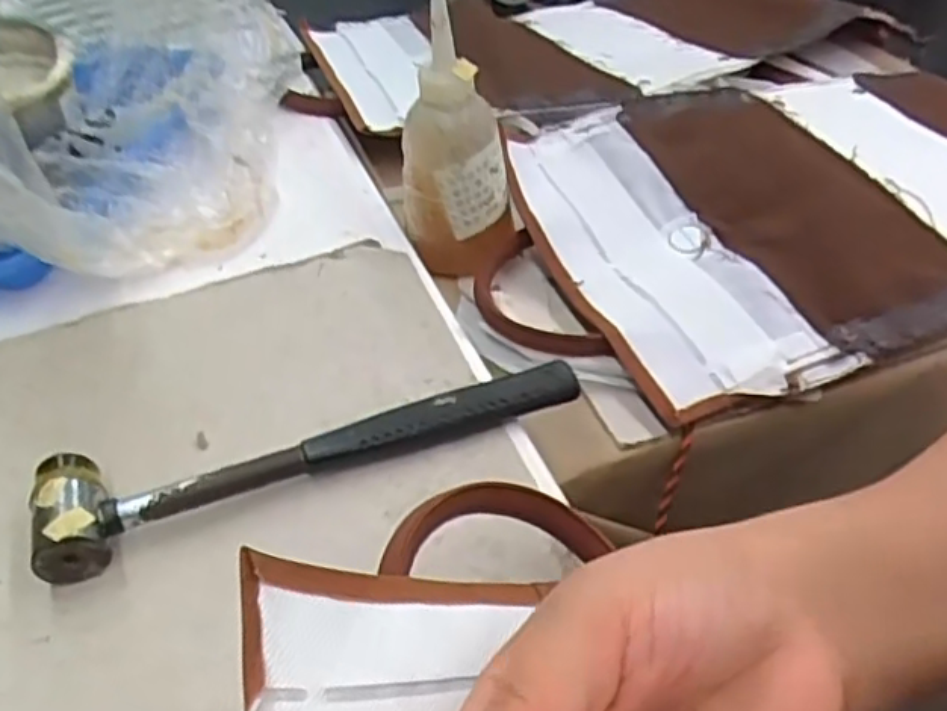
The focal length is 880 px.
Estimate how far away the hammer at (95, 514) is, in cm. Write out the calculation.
Edge pixels: (31, 557), (561, 360)
Physical span parallel to the image plane ≈ 25.6 cm
Span in pixels = √((561 - 31)² + (557 - 360)²) = 565 px
Distance from the camera = focal length · physical span / span in pixels = 880 · 25.6 / 565 = 39.9 cm
